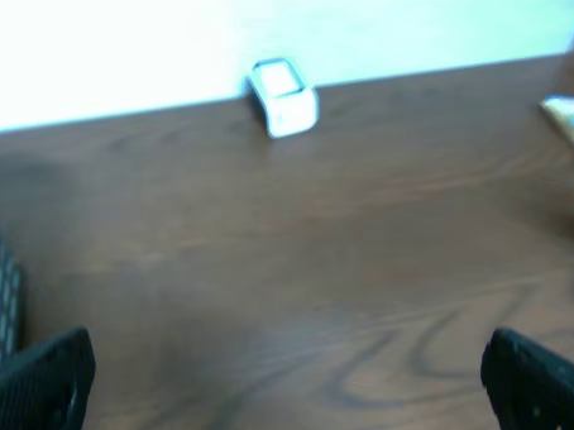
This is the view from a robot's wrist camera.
[request] Say the depth of the small white barcode scanner seen at (288, 99).
A: 36 centimeters
B: 20 centimeters
C: 66 centimeters
[reply] C
[request] Figure out the length of the small white barcode scanner seen at (288, 99).
A: 7 centimeters
B: 13 centimeters
[reply] B
